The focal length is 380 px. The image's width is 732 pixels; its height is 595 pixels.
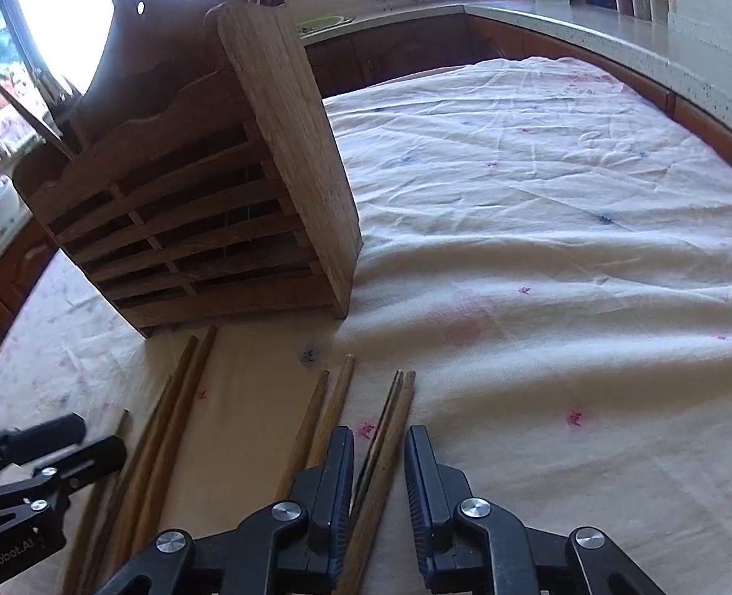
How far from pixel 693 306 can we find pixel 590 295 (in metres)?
0.053

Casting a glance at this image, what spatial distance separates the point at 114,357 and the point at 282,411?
145 millimetres

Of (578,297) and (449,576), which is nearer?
(449,576)

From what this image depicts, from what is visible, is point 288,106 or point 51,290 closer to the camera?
point 288,106

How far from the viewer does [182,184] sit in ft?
0.424

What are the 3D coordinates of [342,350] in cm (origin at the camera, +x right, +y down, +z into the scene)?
(-1.0, 2.2, 16.1)

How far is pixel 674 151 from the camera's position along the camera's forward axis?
0.204m

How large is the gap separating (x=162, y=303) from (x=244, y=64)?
0.439ft

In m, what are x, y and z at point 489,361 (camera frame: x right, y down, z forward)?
(0.047, 0.024, 0.137)

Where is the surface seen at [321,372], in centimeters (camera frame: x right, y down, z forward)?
(-1.9, 3.1, 15.5)

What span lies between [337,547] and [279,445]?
0.077 meters

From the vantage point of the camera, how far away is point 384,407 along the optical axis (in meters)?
0.135

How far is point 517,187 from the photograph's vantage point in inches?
8.24

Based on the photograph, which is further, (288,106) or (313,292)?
(313,292)

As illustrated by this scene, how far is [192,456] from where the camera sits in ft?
0.469

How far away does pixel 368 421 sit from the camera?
134 millimetres

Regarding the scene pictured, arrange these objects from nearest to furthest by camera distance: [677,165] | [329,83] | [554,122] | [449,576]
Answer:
1. [449,576]
2. [677,165]
3. [554,122]
4. [329,83]

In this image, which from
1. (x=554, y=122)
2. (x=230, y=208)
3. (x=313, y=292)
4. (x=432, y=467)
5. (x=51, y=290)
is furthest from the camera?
(x=51, y=290)

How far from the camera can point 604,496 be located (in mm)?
90

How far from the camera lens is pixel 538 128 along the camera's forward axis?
25.9cm

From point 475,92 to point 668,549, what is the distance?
397mm

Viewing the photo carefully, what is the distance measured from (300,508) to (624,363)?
122 mm

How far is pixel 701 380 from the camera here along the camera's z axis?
0.331ft
